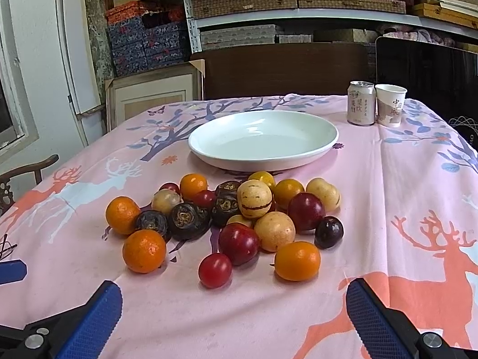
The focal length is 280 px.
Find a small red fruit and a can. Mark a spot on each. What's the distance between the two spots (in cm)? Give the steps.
Small red fruit: at (215, 269), depth ~ 23.6 cm
Can: at (361, 103), depth ~ 52.0 cm
Difference across the image ~ 39.0 cm
Depth difference = 52.0 - 23.6 = 28.4 cm
Total distance = sqrt(difference across the image**2 + depth difference**2) = sqrt(39.0**2 + 28.4**2) = 48.2 cm
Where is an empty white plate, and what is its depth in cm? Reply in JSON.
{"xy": [264, 140], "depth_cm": 50.4}
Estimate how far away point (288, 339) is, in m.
0.189
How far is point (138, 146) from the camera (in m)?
0.583
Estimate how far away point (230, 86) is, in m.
1.341
